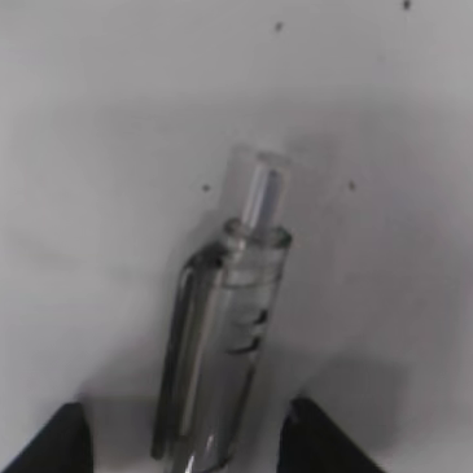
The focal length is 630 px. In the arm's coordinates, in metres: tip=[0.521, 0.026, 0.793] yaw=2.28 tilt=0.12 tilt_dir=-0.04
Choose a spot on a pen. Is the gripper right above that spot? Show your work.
Pen: pixel (218, 389)
Spot straight below the gripper: (182, 420)
Error right in the picture ~ 0.007 m
Error up in the picture ~ 0.015 m
Picture right, in the arm's axes = (cos(yaw), sin(yaw)) = (cos(2.28), sin(2.28)) = (-0.651, 0.759)
Picture up, in the arm's axes = (-sin(yaw), cos(yaw)) = (-0.759, -0.651)
Move = error right * picture right + error up * picture up = 0.007 * (-0.651, 0.759) + 0.015 * (-0.759, -0.651) = (-0.016, -0.004) m
Target = tip + move = (0.521, 0.026) + (-0.016, -0.004) = (0.505, 0.022) m
Distance to move = sqrt((-0.016)**2 + (-0.004)**2) = 0.016 m
Lined up (within 0.02 m)? 0.016 < 0.02, so yes
